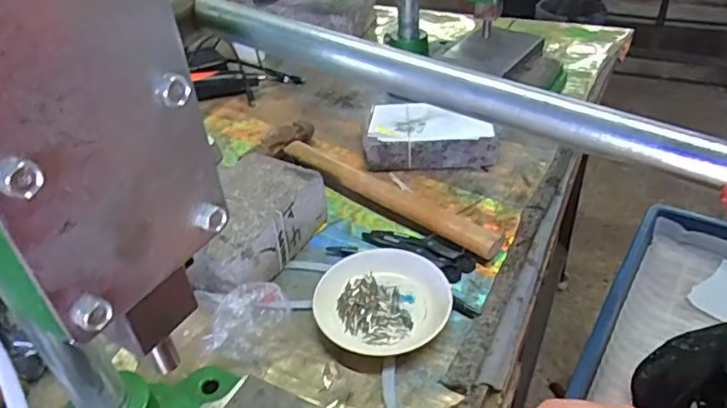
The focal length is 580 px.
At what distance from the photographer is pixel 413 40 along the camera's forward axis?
823 millimetres

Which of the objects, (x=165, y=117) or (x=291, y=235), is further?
(x=291, y=235)

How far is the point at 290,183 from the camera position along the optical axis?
578 millimetres

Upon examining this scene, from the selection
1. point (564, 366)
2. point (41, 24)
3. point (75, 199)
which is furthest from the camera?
point (564, 366)

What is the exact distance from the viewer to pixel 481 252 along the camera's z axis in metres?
0.554

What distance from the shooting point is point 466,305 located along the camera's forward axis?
0.512 m

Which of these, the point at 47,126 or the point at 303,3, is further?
the point at 303,3

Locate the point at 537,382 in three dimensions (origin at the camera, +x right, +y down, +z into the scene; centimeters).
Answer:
(31.2, 32.1, 104.6)

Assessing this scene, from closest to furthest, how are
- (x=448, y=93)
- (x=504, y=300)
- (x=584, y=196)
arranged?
(x=448, y=93) < (x=504, y=300) < (x=584, y=196)

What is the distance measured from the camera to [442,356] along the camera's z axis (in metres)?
0.478

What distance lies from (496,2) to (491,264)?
353mm

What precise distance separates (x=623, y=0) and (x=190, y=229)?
218.8 cm

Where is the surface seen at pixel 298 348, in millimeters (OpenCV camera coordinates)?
(-56, 124, 499)

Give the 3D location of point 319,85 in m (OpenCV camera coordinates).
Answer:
(-0.064, -0.173, 0.849)

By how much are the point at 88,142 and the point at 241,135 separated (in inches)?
23.73

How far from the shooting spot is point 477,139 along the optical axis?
25.68 inches

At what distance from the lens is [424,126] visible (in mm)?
675

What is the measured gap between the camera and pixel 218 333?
0.472m

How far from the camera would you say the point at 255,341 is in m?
0.481

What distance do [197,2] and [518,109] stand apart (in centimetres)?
14.7

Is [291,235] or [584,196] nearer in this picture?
[291,235]

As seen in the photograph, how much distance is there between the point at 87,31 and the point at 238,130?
61.9cm

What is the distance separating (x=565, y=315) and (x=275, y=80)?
0.732 m
